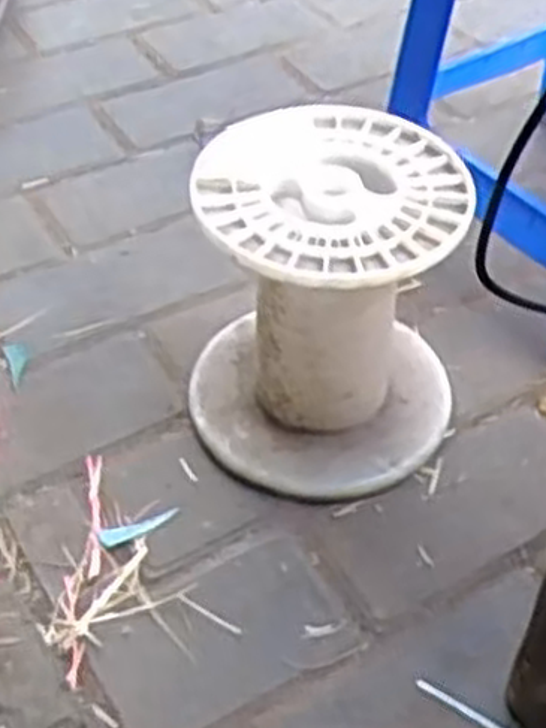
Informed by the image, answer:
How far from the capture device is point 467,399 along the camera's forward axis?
3.145ft

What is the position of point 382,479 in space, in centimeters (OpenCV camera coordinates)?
(8.8, 9.2, 87.4)

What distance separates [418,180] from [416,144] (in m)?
0.05

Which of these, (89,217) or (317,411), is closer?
(317,411)

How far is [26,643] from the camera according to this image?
0.58 metres

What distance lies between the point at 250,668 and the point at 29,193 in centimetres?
62.3

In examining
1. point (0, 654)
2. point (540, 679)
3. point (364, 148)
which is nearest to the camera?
point (0, 654)

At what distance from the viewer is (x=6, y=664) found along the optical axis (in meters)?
0.57

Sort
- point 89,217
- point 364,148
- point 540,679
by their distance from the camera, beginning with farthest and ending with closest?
1. point 89,217
2. point 364,148
3. point 540,679

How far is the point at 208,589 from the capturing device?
0.81m

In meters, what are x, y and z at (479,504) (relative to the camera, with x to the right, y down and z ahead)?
(0.165, 0.112, 0.868)

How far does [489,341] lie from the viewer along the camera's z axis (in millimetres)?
1003

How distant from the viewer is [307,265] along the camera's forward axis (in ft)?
2.38

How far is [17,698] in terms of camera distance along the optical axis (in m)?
0.56

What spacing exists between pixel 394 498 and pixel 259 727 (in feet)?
0.69

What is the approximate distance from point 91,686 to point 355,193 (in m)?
0.39

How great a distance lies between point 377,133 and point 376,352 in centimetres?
17.0

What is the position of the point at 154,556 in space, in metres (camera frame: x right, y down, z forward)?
(-0.089, 0.145, 0.836)

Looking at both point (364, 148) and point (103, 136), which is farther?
point (103, 136)

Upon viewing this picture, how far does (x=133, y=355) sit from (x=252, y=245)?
0.29 m

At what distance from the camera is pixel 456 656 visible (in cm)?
77.4

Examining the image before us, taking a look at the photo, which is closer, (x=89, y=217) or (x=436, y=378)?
(x=436, y=378)

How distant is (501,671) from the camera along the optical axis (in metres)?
0.76
